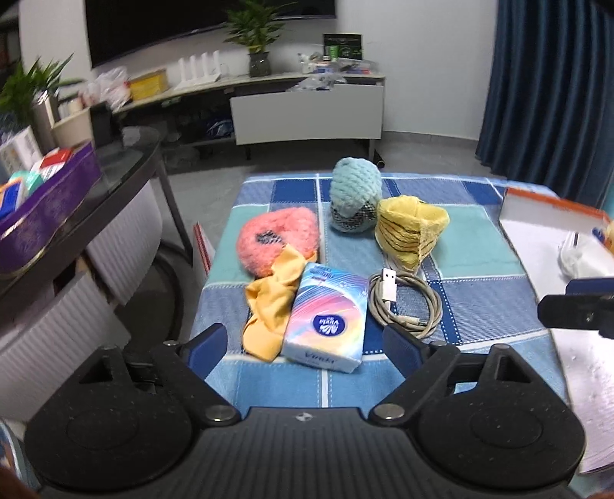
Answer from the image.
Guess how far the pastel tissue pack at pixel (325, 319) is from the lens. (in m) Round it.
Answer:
0.20 metres.
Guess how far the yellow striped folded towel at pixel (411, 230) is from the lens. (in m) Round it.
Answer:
0.23 metres.
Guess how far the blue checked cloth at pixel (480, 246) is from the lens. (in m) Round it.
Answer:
0.29 metres.
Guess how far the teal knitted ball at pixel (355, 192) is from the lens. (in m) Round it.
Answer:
0.27 metres.
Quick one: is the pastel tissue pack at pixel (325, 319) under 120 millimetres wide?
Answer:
Yep.
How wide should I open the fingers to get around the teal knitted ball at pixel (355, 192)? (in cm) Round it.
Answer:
5 centimetres.
